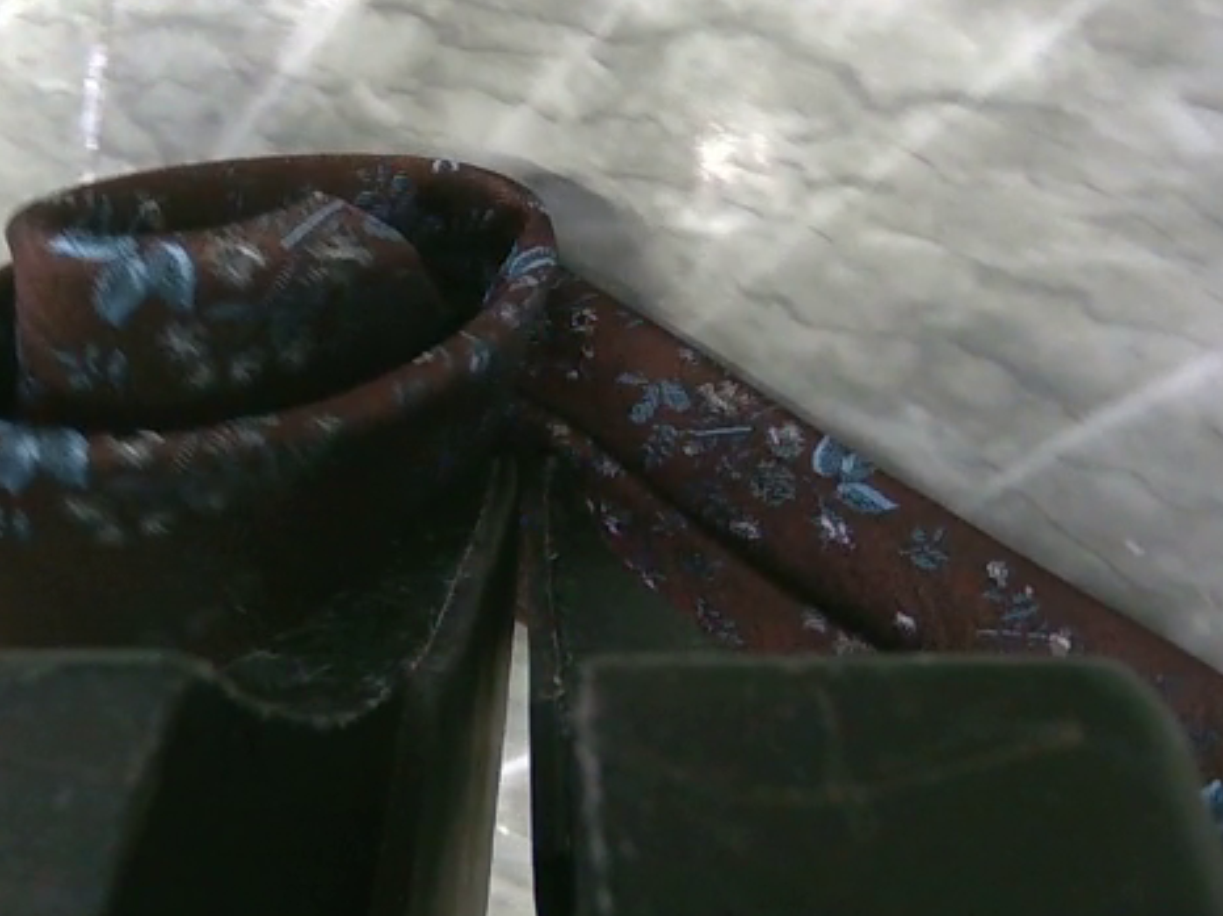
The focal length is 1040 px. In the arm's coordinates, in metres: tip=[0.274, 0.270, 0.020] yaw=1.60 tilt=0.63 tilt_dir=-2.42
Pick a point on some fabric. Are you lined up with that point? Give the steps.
Fabric: at (227, 363)
Spot straight below the gripper: (543, 462)
Offset right in the picture: about -0.015 m
Offset up in the picture: about 0.031 m
Picture right, in the arm's axes = (cos(yaw), sin(yaw)) = (cos(1.60), sin(1.60)) = (-0.029, 1.000)
Picture up, in the arm's axes = (-sin(yaw), cos(yaw)) = (-1.000, -0.029)
Move = offset right * picture right + offset up * picture up = -0.015 * (-0.029, 1.000) + 0.031 * (-1.000, -0.029) = (-0.031, -0.016) m
Goal = tip + move = (0.274, 0.270) + (-0.031, -0.016) = (0.243, 0.254) m
Length of the move = sqrt((-0.031)^2 + (-0.016)^2) = 0.035 m
Lined up (within 0.02 m)? 0.035 >= 0.02, so no
